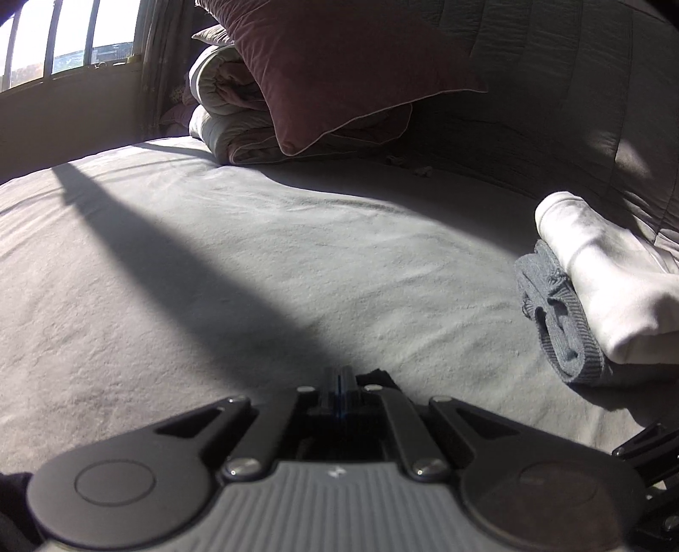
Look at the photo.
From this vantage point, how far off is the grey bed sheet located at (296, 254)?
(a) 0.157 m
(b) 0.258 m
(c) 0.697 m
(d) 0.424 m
(b) 0.258 m

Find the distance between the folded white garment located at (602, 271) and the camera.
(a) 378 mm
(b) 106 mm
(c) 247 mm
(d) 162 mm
(d) 162 mm

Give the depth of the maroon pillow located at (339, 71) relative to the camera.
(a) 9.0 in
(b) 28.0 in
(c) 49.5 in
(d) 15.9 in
(d) 15.9 in

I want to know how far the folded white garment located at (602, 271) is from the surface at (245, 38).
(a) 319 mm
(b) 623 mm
(b) 623 mm

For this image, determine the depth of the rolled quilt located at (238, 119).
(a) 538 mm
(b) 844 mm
(a) 538 mm

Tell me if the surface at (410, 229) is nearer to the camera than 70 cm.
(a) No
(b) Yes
(b) Yes

